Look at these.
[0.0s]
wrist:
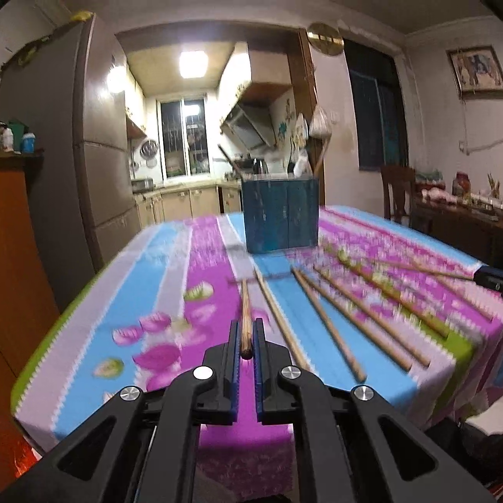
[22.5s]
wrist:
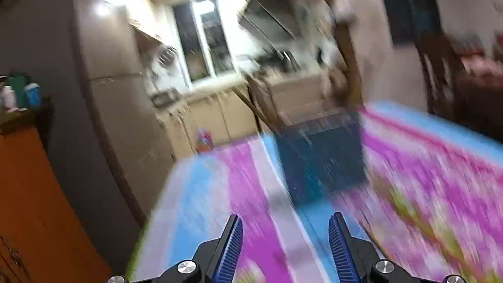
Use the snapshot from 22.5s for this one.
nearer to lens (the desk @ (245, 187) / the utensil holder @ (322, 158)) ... The utensil holder.
